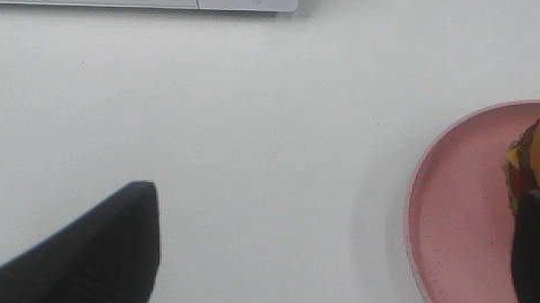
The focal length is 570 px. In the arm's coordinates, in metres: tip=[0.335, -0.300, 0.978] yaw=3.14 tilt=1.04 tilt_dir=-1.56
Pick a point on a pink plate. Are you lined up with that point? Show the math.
Pink plate: at (461, 218)
Spot straight below the gripper: below the picture
Offset right in the picture ≈ 0.078 m
Offset up in the picture ≈ 0.109 m
Picture right, in the arm's axes = (cos(yaw), sin(yaw)) = (cos(3.14), sin(3.14)) = (-1.000, 0.002)
Picture up, in the arm's axes = (-sin(yaw), cos(yaw)) = (-0.002, -1.000)
Move = offset right × picture right + offset up × picture up = 0.078 × (-1.000, 0.002) + 0.109 × (-0.002, -1.000) = (-0.078, -0.109) m
New position = tip + move = (0.335, -0.300) + (-0.078, -0.109) = (0.257, -0.409) m
Distance to move = √((-0.078)² + (-0.109)²) = 0.134 m
Lined up (within 0.02 m)? 0.134 ≥ 0.02, so no
